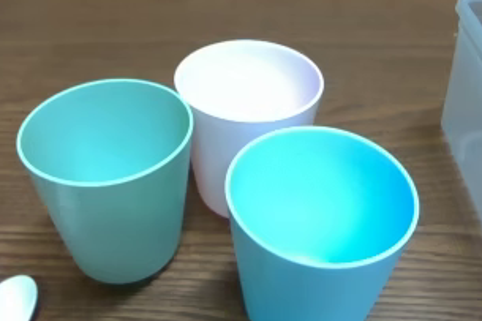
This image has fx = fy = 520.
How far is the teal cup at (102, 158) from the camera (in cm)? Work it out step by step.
Physical size ≈ 9.7 cm
Endpoints: (93, 277), (109, 80)
Size in pixels = sqrt((109 - 93)^2 + (277 - 80)^2) = 198 px
Distance from the camera = focal length * physical size / size in pixels = 520 * 9.7 / 198 = 25.5 cm
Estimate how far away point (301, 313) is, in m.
0.202
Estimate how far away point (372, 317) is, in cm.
25.1
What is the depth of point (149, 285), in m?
0.262
